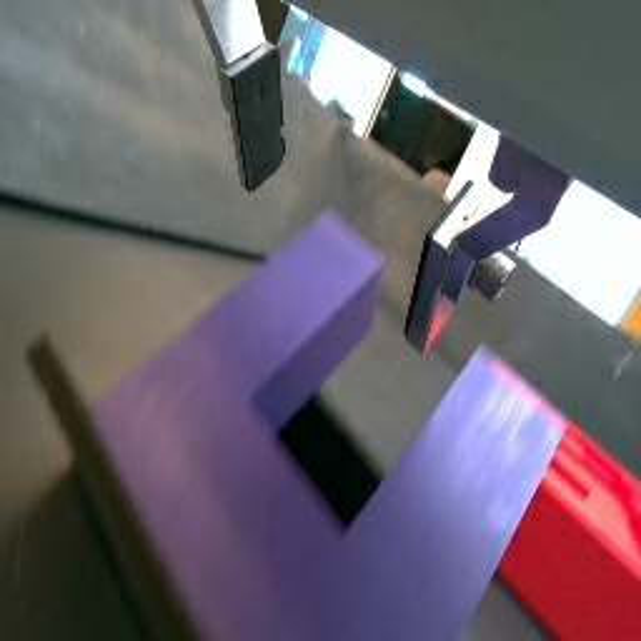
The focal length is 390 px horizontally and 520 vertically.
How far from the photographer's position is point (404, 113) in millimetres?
2516

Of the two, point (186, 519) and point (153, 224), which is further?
point (153, 224)

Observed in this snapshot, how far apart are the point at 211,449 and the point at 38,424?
0.076 meters

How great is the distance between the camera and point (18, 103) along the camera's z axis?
229mm

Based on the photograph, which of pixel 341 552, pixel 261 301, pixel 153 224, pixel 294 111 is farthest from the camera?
pixel 294 111

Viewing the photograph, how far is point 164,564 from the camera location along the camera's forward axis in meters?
0.085

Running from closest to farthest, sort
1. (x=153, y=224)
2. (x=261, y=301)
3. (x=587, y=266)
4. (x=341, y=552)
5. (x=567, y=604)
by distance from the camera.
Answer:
(x=341, y=552) → (x=261, y=301) → (x=567, y=604) → (x=153, y=224) → (x=587, y=266)

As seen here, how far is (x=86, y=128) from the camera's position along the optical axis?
0.262m

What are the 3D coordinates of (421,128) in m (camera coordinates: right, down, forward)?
(0.681, -0.901, 2.444)

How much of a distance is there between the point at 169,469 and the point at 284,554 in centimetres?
3.5

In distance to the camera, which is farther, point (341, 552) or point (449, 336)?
point (449, 336)

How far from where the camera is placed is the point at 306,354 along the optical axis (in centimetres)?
12.9

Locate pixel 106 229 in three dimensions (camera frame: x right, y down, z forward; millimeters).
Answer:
(-144, -47, 269)

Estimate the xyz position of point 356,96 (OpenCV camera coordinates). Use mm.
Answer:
(295, -1144, 2653)

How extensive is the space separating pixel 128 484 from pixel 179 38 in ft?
1.129

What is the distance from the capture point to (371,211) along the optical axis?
60.7cm

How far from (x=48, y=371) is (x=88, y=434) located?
2.1 centimetres

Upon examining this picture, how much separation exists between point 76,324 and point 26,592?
0.345 ft

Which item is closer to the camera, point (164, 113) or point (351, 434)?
point (351, 434)

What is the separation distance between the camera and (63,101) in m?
0.251

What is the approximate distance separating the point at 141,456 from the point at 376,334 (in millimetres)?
375

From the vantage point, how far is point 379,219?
601 millimetres

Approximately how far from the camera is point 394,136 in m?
2.538
